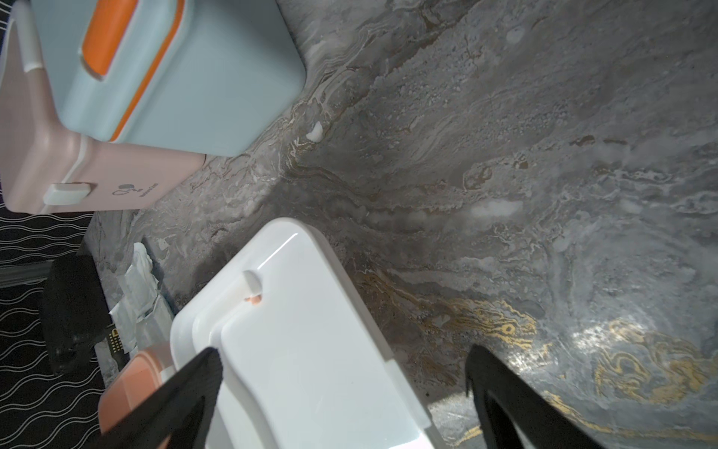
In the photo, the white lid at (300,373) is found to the left of the gripper.
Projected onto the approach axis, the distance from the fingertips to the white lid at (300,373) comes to 0.056 meters.
